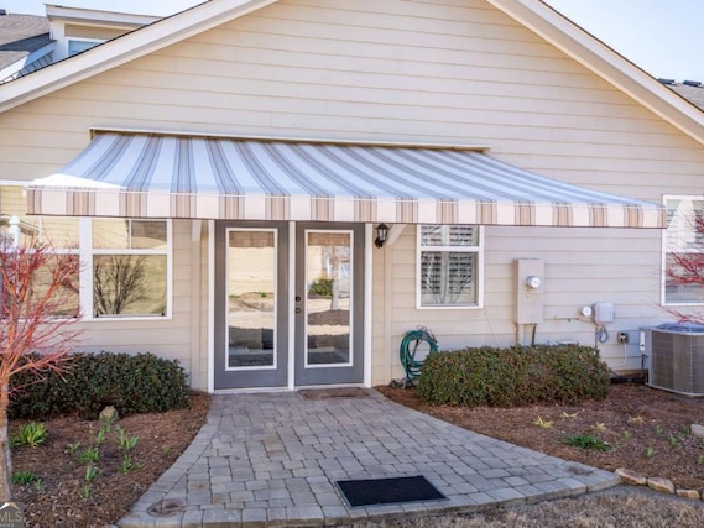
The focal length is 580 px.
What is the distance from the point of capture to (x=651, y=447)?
24.3 feet

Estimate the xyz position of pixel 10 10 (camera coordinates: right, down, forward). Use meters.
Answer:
(-8.10, -6.01, 13.67)

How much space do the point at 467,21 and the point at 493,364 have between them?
6242 mm

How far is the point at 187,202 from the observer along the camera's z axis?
20.7 ft

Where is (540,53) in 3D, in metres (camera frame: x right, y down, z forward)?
(3.58, -4.01, 11.19)

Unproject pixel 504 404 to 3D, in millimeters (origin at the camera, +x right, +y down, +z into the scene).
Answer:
(2406, 2233, 9286)

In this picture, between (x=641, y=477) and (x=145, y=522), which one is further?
(x=641, y=477)

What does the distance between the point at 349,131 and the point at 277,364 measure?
4288mm

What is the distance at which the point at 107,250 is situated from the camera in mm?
9165

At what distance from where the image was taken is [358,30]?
33.7ft

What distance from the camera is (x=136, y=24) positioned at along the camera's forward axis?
11718 mm

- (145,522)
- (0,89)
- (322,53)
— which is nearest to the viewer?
(145,522)

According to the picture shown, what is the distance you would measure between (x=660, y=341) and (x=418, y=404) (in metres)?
4.94

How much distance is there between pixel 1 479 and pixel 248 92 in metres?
6.87

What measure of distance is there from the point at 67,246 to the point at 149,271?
4.16 ft

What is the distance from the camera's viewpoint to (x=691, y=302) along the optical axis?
12.2 m

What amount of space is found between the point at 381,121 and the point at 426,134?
86 centimetres

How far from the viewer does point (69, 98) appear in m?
9.01

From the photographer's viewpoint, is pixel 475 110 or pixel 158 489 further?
pixel 475 110

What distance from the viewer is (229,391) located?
9.90 m

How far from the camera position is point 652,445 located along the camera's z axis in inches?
296

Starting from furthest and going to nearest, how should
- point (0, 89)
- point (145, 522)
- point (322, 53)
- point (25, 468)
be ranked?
point (322, 53) > point (0, 89) > point (25, 468) > point (145, 522)

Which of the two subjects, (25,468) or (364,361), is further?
(364,361)
